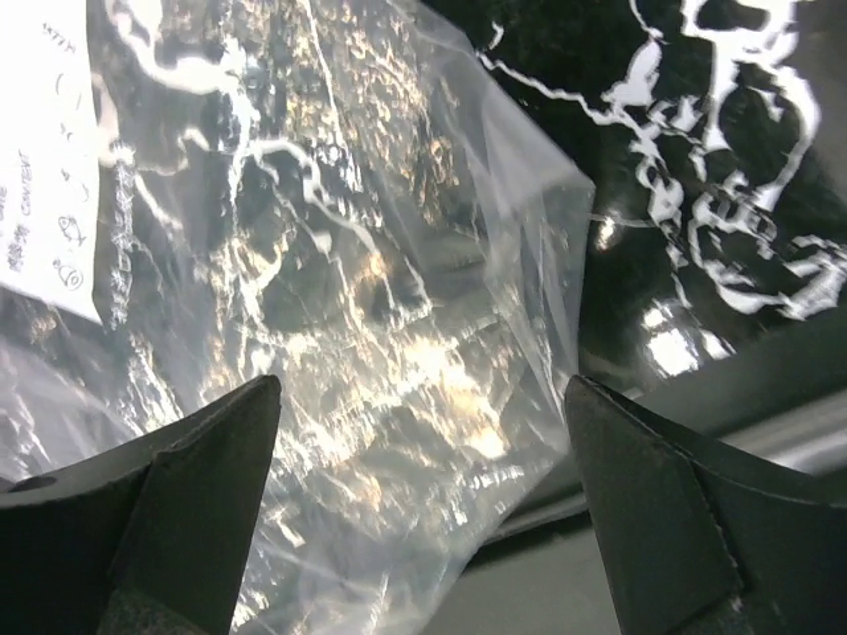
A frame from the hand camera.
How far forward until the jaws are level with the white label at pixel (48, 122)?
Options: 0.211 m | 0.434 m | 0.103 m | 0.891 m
0.103 m
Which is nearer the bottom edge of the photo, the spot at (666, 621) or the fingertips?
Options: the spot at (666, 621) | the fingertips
the spot at (666, 621)
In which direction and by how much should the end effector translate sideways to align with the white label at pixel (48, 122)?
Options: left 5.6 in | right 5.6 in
left 5.6 in
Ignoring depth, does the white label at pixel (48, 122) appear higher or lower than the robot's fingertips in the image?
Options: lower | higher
higher
